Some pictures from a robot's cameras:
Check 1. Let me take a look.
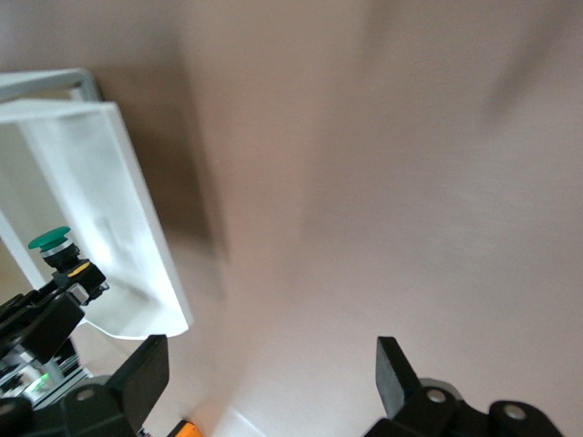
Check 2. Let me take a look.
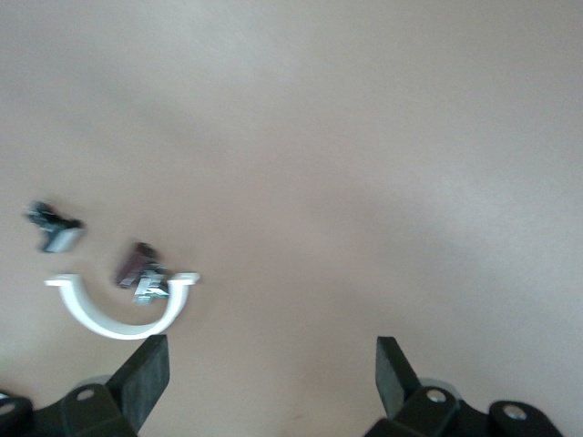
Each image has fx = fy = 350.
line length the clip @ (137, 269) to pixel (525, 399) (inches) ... 22.4
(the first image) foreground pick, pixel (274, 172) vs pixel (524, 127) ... pixel (524, 127)
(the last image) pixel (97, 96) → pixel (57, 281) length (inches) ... 9.8
